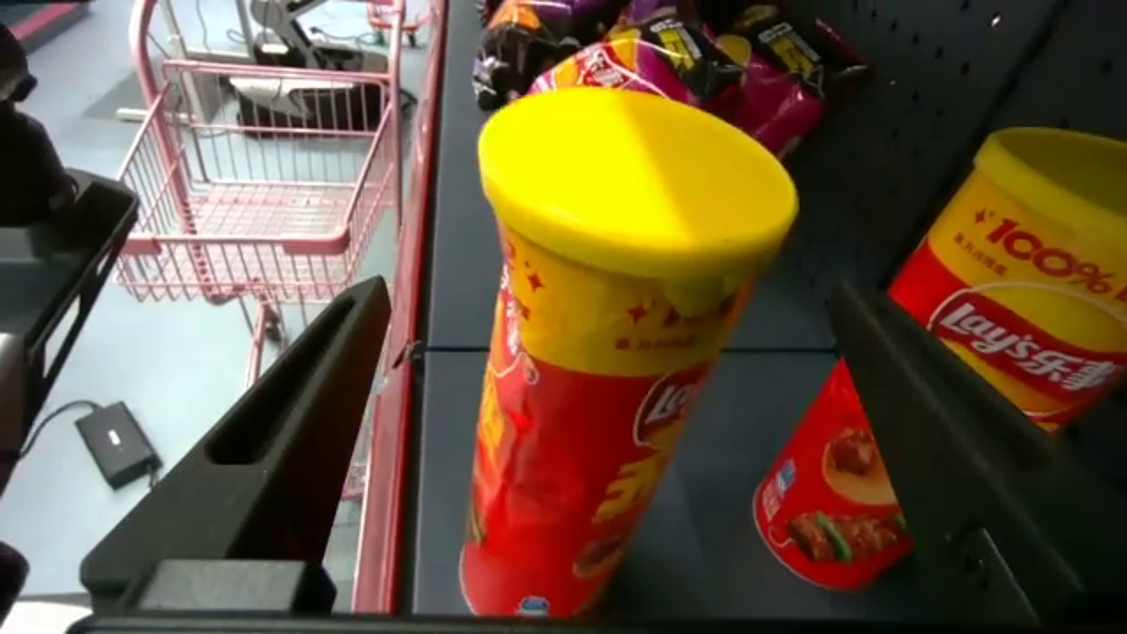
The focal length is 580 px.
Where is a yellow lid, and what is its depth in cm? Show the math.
Pixel: (627, 182)
Edge pixels: (479, 145), (790, 222)
Apparent size = sqrt((790 - 479)^2 + (222 - 145)^2) = 320 px
True size ≈ 6.4 cm
Distance = focal length * true size / apparent size = 580 * 6.4 / 320 = 11.6 cm
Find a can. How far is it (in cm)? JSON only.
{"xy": [643, 228], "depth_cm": 10.3}
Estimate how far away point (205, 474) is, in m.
0.076
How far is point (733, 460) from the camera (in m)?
0.330
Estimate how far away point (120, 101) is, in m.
2.358
